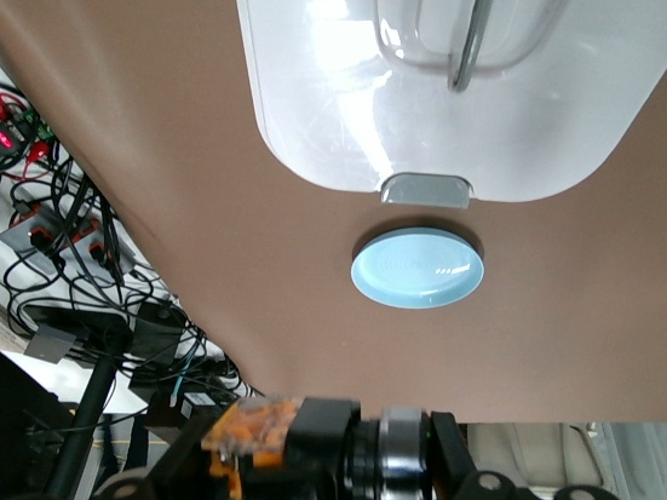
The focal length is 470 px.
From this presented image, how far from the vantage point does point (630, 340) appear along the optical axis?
822mm

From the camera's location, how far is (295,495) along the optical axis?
0.395ft

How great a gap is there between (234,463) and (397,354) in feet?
2.720

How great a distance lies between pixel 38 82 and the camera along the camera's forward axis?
0.483 m

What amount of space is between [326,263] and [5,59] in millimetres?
434

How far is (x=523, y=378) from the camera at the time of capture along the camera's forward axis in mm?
982

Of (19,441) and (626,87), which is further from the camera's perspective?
(19,441)

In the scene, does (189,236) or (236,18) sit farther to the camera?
(189,236)

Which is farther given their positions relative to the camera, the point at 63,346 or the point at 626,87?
the point at 63,346

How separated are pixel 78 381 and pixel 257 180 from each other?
3.096 feet

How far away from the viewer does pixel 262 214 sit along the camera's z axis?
620mm

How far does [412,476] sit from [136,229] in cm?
62.4

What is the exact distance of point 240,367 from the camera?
3.389ft

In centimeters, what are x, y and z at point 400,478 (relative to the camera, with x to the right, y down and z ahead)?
(1.8, 6.2, 12.4)

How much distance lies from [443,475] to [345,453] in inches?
1.08

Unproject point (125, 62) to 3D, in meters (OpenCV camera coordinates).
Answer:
(-0.199, -0.179, 0.456)

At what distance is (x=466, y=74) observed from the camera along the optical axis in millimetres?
232

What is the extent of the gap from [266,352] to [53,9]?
697 millimetres

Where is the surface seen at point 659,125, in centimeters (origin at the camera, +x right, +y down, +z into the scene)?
(33.1, -12.7, 46.2)

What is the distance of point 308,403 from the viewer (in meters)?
0.149

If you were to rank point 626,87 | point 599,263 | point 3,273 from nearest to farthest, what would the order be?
point 626,87 < point 599,263 < point 3,273

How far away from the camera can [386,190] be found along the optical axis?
1.131 ft

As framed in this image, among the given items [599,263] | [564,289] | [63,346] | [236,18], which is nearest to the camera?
[236,18]
